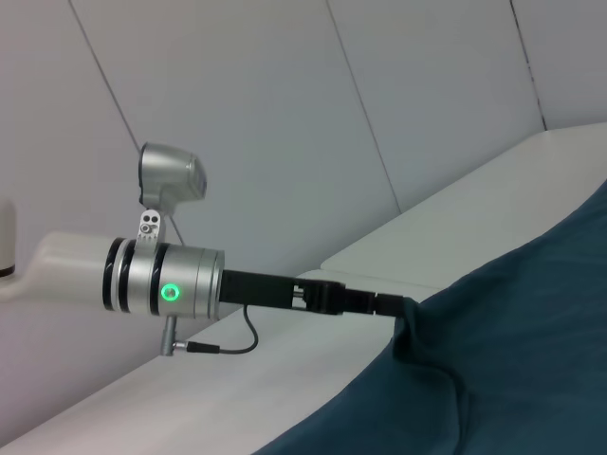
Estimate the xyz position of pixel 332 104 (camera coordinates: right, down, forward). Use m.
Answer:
(0.041, -0.215, 0.984)

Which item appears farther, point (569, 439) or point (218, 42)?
point (218, 42)

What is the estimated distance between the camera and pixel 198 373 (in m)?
0.71

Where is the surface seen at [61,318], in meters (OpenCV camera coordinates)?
(-0.341, 0.123, 0.801)

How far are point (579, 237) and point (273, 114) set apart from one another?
0.50 m

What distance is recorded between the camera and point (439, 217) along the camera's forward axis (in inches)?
36.52

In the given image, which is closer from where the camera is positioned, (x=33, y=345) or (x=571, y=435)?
(x=571, y=435)

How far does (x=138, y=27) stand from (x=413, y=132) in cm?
51.3

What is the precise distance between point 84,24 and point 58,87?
95 millimetres

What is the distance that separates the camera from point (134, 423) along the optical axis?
25.70 inches

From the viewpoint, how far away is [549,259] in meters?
0.63

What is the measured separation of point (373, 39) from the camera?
3.315ft

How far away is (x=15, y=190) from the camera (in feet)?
2.52

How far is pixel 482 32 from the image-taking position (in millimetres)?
1122

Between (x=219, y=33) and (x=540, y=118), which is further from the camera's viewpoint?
(x=540, y=118)

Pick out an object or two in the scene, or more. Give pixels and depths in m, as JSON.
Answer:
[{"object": "fabric", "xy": [531, 350], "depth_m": 0.485}]

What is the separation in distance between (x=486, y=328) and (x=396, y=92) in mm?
608

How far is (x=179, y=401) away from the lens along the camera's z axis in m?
0.66
